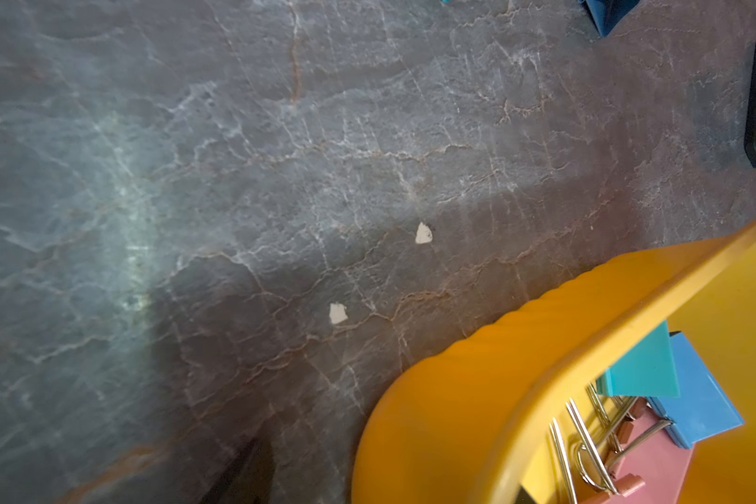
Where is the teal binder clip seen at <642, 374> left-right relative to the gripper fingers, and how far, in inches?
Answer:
right: 5.1
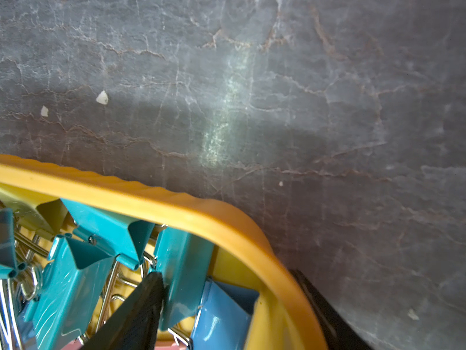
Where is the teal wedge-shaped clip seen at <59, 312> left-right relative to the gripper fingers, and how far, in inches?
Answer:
left: 3.4
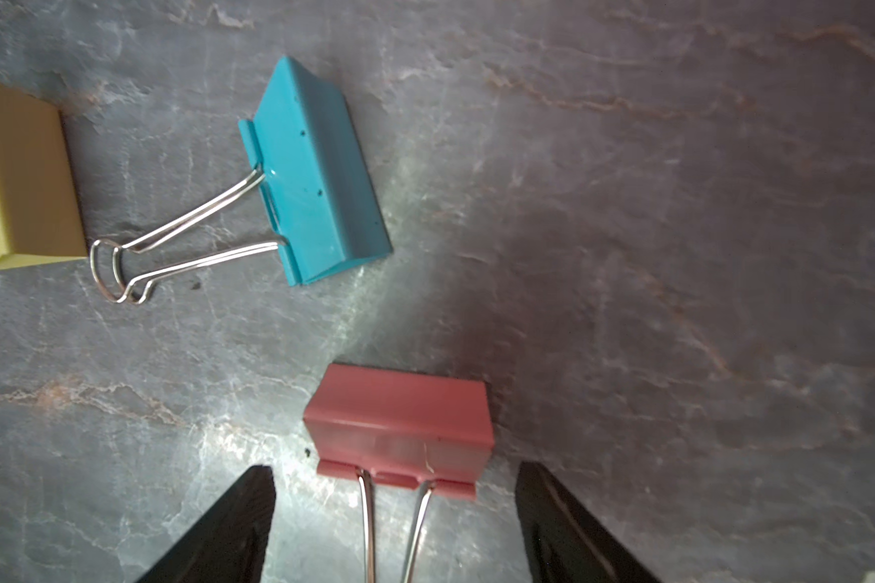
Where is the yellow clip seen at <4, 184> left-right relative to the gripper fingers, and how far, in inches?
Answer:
left: 4.7
